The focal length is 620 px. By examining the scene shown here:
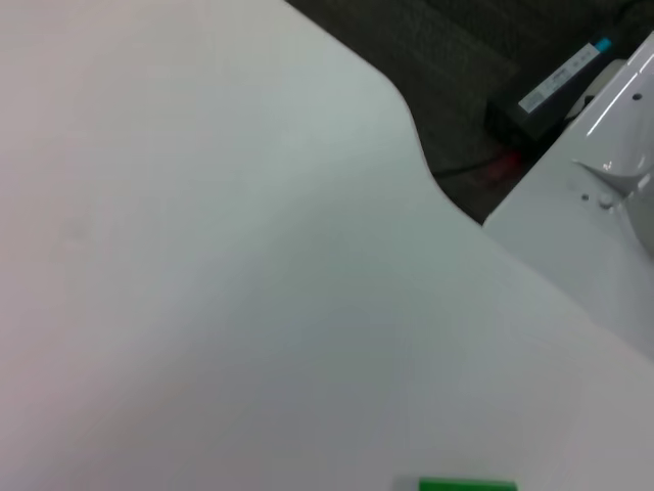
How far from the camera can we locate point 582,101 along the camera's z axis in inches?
33.14

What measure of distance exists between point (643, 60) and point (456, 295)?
25.99 inches

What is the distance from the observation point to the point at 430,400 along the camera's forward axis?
21.8cm

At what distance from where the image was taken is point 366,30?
121.1 cm

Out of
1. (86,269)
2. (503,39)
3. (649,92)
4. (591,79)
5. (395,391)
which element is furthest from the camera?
(503,39)

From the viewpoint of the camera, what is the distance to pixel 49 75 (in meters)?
0.28

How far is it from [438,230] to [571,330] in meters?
0.06

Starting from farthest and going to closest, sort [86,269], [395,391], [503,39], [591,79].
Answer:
1. [503,39]
2. [591,79]
3. [86,269]
4. [395,391]

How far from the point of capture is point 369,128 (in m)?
0.25

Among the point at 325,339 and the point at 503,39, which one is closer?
the point at 325,339

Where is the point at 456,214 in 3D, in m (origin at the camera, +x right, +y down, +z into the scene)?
(0.050, -0.013, 0.231)

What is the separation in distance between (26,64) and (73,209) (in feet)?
0.25

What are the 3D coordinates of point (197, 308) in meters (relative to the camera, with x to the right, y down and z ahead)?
(-0.048, 0.023, 0.242)

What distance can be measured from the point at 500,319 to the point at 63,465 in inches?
6.72

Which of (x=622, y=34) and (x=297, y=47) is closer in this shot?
(x=297, y=47)

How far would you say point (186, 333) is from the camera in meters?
0.24

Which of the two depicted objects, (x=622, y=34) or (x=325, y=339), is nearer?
(x=325, y=339)

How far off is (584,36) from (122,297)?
0.96 m

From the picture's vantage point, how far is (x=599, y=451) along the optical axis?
205 millimetres

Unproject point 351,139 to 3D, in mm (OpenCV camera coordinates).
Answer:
(12, -44, 246)

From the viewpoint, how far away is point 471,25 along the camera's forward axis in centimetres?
115.3

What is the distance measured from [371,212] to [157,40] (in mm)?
124

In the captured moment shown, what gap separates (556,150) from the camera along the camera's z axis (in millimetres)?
742
